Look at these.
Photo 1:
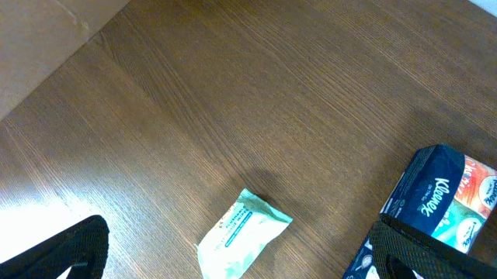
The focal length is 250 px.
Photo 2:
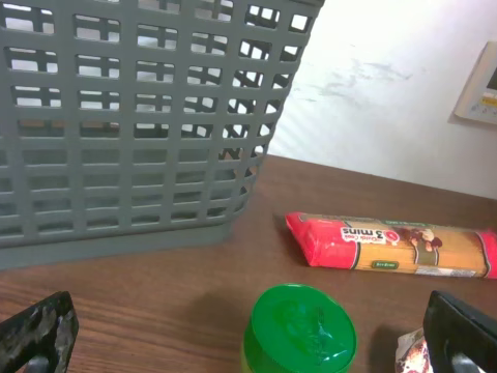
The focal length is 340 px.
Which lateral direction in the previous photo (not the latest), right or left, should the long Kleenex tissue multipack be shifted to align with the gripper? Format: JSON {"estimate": "left"}
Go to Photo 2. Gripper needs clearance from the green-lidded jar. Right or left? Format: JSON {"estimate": "left"}
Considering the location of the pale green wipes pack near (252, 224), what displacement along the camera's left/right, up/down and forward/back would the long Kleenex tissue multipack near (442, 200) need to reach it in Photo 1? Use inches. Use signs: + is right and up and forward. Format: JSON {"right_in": -7.7, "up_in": -1.3, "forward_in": 1.2}
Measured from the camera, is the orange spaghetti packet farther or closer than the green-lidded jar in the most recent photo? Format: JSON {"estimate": "farther"}
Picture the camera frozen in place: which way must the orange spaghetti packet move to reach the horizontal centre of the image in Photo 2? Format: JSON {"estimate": "left"}
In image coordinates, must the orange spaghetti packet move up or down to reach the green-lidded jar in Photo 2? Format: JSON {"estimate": "down"}
